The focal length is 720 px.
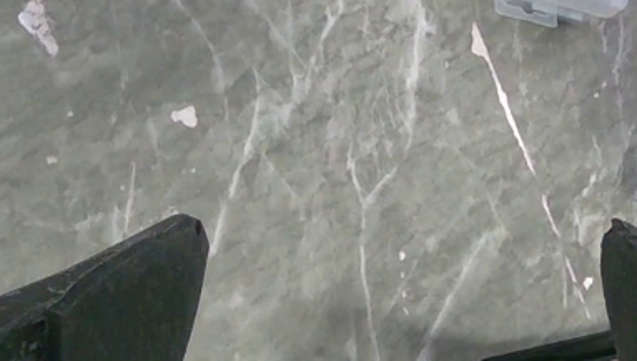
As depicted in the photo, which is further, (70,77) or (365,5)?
(365,5)

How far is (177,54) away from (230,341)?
14.6 cm

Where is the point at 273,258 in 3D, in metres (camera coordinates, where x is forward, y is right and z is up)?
(0.379, -0.021, -0.040)

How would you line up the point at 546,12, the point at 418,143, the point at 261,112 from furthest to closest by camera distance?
the point at 546,12, the point at 418,143, the point at 261,112

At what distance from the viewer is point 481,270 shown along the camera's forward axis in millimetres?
413

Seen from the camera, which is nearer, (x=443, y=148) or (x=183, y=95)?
(x=183, y=95)

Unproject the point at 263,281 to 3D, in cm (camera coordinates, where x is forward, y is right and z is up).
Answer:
(37.6, -2.6, -5.1)

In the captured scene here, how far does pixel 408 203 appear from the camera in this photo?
0.40m

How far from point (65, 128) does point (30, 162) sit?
0.02 metres

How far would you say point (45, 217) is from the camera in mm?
350

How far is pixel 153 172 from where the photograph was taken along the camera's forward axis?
0.36 meters

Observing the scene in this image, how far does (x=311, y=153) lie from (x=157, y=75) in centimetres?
8.7

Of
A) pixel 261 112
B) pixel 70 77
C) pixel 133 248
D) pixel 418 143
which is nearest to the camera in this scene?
pixel 133 248

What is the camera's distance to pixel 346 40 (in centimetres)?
40.1

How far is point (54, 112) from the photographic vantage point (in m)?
0.35

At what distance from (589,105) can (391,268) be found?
174 millimetres

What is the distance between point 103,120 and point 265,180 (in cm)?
8.2

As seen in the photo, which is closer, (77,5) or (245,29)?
(77,5)

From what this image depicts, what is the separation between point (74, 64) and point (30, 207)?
0.07 meters

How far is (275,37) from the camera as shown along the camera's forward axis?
1.277 ft

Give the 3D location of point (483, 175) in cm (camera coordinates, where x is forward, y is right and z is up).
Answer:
(42.0, 9.9, 0.3)

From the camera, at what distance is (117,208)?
14.14 inches

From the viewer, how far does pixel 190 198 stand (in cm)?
36.9
